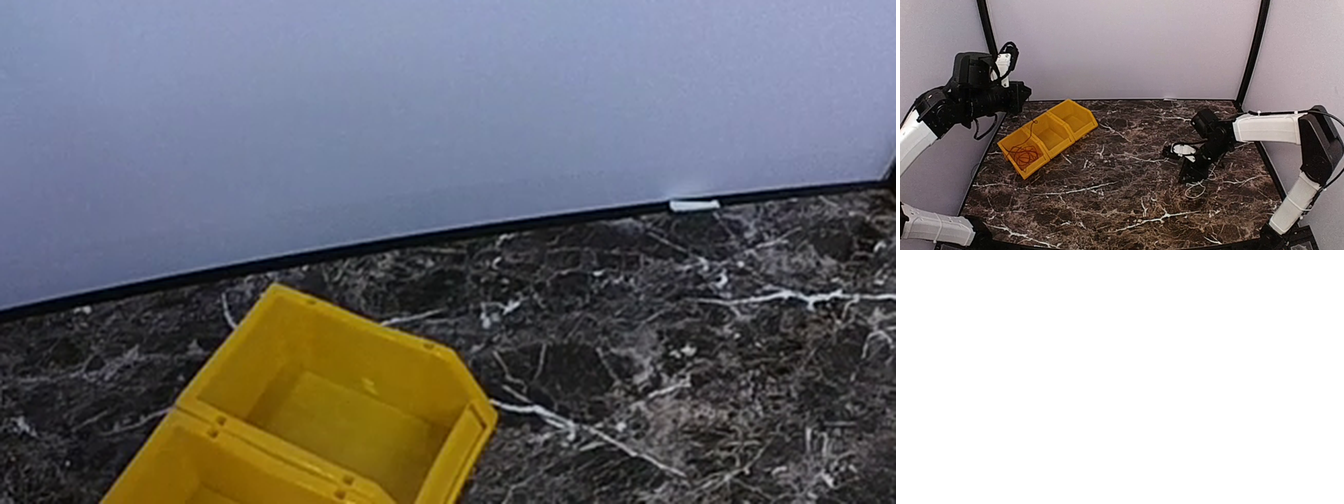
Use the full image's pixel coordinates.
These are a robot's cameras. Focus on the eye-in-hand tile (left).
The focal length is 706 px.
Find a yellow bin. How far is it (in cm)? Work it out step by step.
Pixel: (444, 459)
Opposite edges: (235, 330), (468, 472)
Span in the image = √((468 − 235)² + (472 − 330)²) = 273 px
Actual span ≈ 18.2 cm
Depth = focal length × actual span ÷ span in the image = 706 × 18.2 ÷ 273 = 47.1 cm
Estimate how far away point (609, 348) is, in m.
0.576
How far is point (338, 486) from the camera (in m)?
0.394
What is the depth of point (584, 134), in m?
0.637
